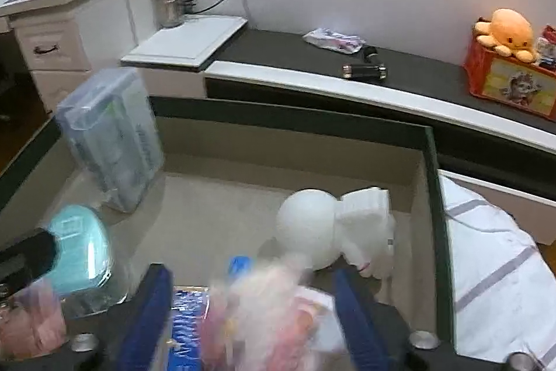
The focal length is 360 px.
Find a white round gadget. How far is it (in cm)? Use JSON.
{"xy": [309, 227], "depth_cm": 18.7}
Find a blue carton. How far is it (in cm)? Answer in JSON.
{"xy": [184, 359], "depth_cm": 16.0}
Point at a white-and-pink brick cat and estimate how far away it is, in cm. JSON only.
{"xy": [268, 326], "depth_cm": 12.6}
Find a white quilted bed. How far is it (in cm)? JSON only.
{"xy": [508, 268], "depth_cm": 19.1}
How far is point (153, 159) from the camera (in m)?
0.258
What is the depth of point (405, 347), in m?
0.070
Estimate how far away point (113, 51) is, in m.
1.039
